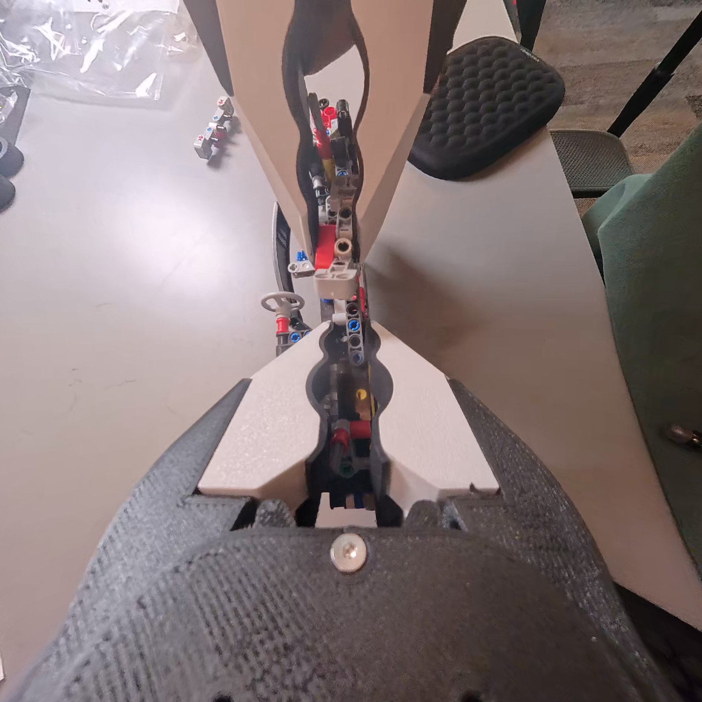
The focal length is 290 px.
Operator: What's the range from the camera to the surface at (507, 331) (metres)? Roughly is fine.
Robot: 0.24 metres
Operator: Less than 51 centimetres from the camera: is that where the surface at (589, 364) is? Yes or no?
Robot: yes
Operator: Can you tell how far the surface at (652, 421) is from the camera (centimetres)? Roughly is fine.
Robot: 21 centimetres
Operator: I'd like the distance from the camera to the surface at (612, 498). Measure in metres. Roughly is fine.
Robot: 0.21 metres
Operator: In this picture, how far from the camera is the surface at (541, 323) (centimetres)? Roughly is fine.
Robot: 24 centimetres
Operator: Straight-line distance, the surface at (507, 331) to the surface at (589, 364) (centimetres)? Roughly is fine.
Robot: 7 centimetres
